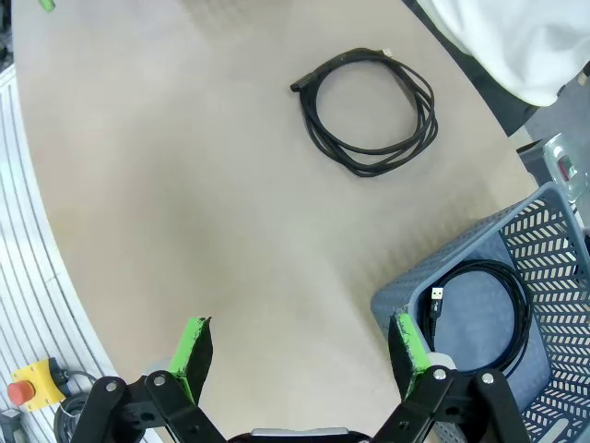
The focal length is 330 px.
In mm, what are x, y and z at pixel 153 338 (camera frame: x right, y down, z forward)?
(-153, 119, 326)

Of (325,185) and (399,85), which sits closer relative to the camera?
(325,185)

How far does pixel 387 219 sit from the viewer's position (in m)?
0.370

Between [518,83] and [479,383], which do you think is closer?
[479,383]

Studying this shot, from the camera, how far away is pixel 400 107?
396 millimetres

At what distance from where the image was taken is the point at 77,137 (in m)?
0.352

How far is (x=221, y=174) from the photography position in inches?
14.20

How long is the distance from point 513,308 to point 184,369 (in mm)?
421

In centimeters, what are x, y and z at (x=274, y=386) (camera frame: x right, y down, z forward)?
(-2.2, 16.8, 32.9)

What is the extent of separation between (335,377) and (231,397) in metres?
0.114

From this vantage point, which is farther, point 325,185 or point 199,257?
point 325,185

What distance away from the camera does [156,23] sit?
38.7cm

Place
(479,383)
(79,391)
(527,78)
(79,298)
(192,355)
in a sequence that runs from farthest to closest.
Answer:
1. (79,391)
2. (527,78)
3. (79,298)
4. (192,355)
5. (479,383)

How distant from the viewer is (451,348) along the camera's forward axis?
0.350 meters

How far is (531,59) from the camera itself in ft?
1.060

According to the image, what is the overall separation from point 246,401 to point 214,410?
0.038m

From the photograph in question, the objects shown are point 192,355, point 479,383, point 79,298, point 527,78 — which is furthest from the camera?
point 527,78

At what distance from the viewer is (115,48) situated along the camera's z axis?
37.6 cm

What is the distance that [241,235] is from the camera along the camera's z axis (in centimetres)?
35.2

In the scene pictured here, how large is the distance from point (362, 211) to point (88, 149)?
0.343 metres

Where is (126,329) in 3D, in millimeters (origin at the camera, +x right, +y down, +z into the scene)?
(-185, 111, 324)

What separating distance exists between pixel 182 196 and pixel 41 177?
0.677 feet

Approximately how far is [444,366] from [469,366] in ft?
1.083
